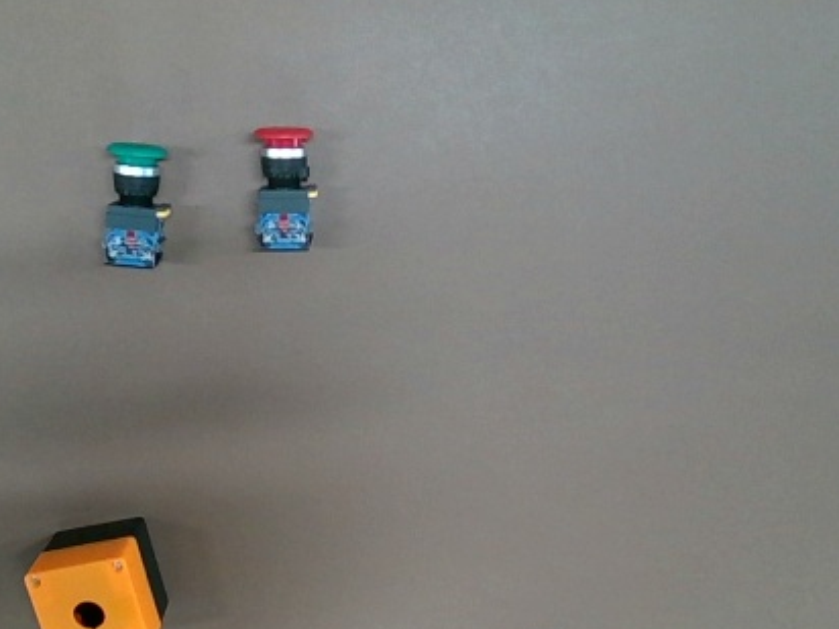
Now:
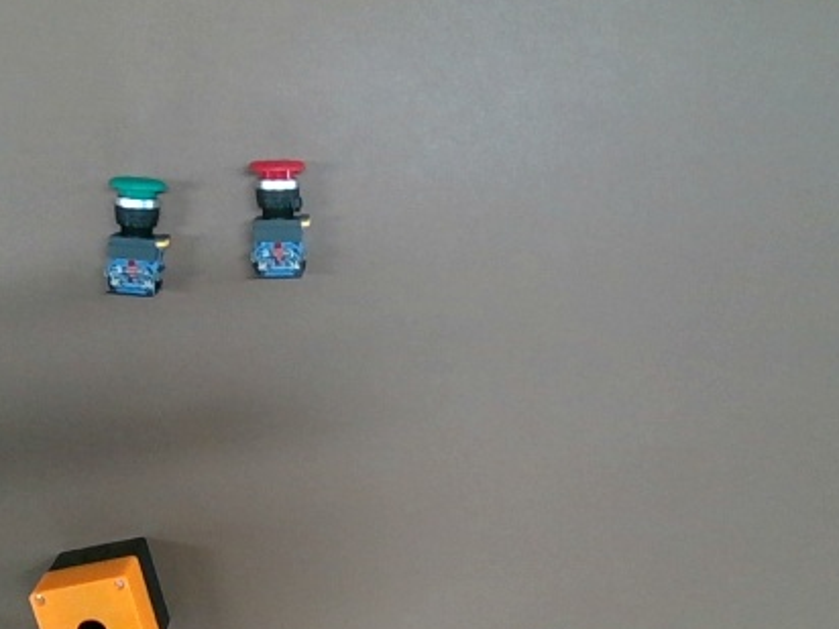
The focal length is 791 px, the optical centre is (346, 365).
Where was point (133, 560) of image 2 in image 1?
[131, 541]
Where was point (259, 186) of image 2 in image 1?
[265, 154]
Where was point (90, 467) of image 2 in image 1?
[87, 444]
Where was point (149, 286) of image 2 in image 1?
[149, 257]
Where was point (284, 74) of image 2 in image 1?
[292, 36]
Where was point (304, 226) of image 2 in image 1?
[311, 197]
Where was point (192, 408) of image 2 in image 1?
[193, 385]
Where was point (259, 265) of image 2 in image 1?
[264, 237]
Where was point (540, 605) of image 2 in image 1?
[543, 594]
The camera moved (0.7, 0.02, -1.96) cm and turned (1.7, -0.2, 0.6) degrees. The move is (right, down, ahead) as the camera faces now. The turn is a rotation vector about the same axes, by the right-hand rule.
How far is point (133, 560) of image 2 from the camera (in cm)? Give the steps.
In image 1: (131, 541)
Lens distortion: small
Without the rotation = (131, 541) rotated by (-1.7, 0.2, -0.6) degrees = (134, 568)
Disparity in y = 568 - 560 = 8 px, too small to triangulate
Depth by eye ~ 57.8 cm
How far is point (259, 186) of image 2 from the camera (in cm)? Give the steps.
In image 1: (265, 154)
Lens distortion: small
Without the rotation = (265, 154) rotated by (-1.7, 0.2, -0.6) degrees = (266, 180)
Disparity in x = 266 - 259 = 7 px, too small to triangulate
Depth by eye ~ 52.4 cm
